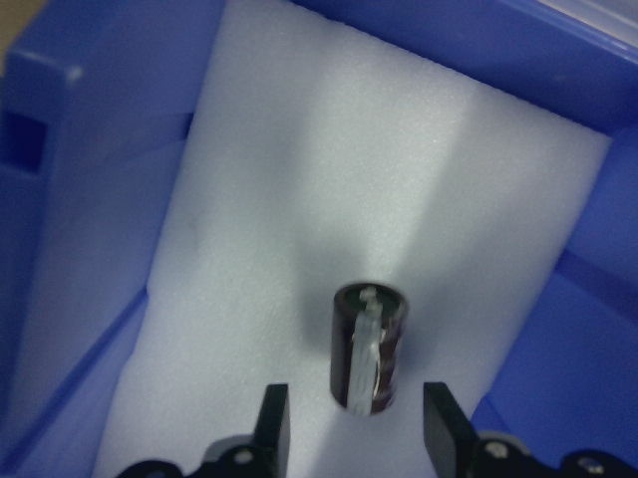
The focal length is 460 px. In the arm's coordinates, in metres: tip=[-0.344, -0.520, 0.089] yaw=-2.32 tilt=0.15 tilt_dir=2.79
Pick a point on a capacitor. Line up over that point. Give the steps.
Capacitor: at (369, 318)
Going straight down, the gripper lands at: (342, 347)
Offset right in the image ≈ 0.011 m
Offset up in the image ≈ 0.014 m
Image right, in the arm's axes = (cos(yaw), sin(yaw)) = (cos(-2.32), sin(-2.32)) = (-0.681, -0.732)
Image up, in the arm's axes = (-sin(yaw), cos(yaw)) = (0.732, -0.681)
Move = offset right × image right + offset up × image up = 0.011 × (-0.681, -0.732) + 0.014 × (0.732, -0.681) = (0.003, -0.018) m
Goal = tip + move = (-0.344, -0.520) + (0.003, -0.018) = (-0.341, -0.538) m
Distance to move = √(0.003² + (-0.018)²) = 0.018 m
Lined up before moving (within 0.02 m)? 0.018 < 0.02, so yes
